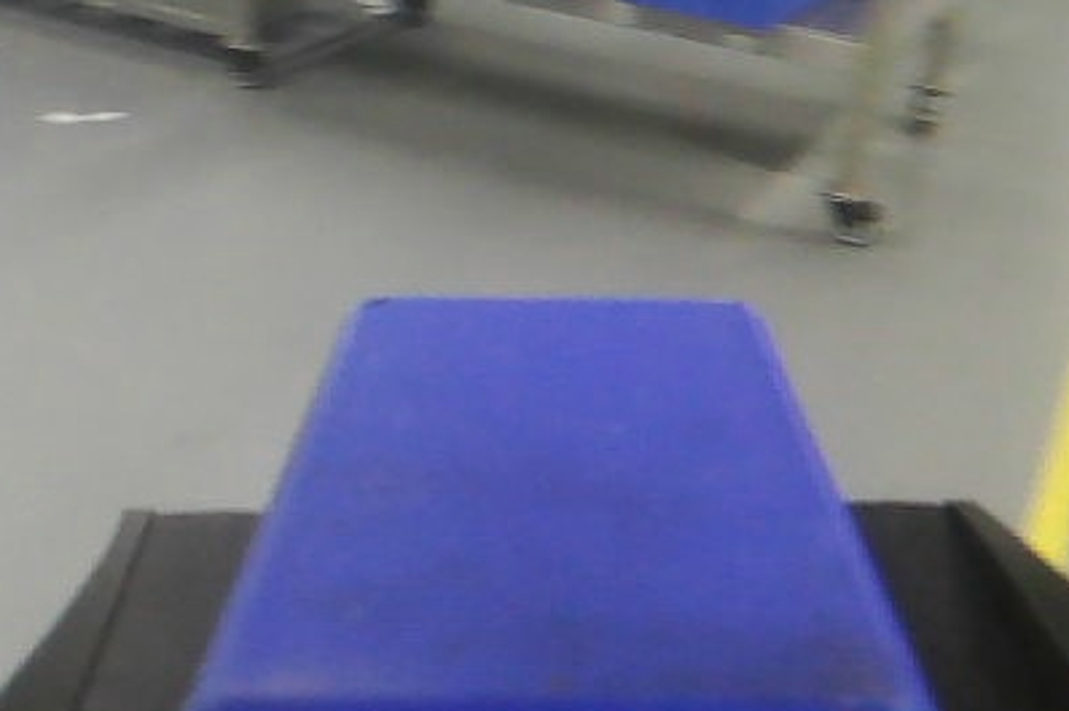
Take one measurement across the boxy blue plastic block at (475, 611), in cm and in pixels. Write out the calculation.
Real span ~ 3.9 cm
Endpoints: (226, 611), (890, 611)
Span in the image = 890 - 226 = 664 px
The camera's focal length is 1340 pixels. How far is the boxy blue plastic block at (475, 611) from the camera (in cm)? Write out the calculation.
Distance = focal length * real span / span in the image = 1340 * 3.9 / 664 = 7.9 cm
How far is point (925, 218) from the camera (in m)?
2.593
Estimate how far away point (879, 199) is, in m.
2.534
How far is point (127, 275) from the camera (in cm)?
221.8
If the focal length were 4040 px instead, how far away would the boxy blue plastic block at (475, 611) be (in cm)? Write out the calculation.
Distance = focal length * real span / span in the image = 4040 * 3.9 / 664 = 23.7 cm
